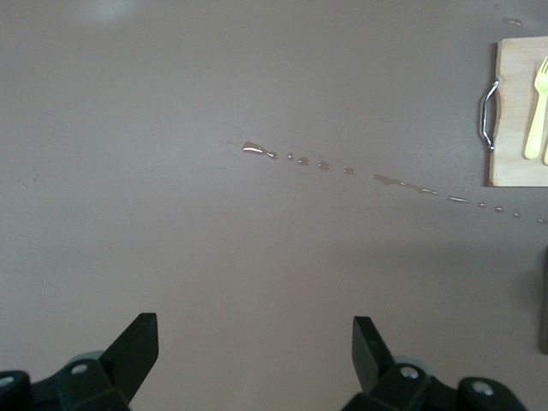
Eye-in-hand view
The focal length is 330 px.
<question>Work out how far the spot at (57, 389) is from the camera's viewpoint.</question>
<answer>10.2 centimetres</answer>
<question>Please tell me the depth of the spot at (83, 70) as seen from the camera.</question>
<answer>62.6 centimetres</answer>
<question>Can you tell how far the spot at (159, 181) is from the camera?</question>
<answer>63.4 centimetres</answer>
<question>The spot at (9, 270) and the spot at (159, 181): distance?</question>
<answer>38.4 centimetres</answer>
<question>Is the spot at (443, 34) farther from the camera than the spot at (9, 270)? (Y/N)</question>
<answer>N</answer>
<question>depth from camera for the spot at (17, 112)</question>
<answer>65.0 centimetres</answer>
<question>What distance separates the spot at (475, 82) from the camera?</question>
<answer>55.7 centimetres</answer>
